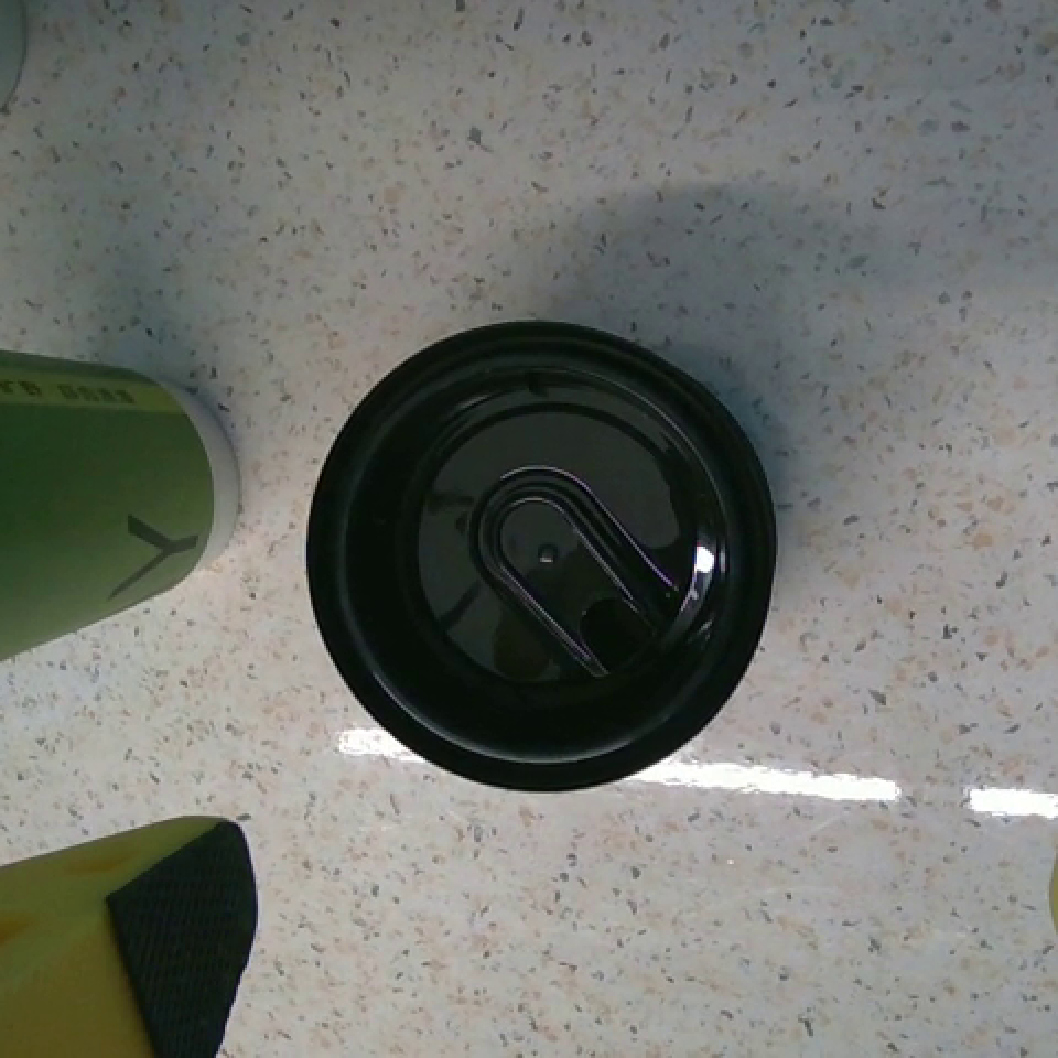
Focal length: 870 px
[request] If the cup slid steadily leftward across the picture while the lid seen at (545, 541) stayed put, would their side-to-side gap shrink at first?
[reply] No
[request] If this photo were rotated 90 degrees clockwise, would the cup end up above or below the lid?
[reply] Above
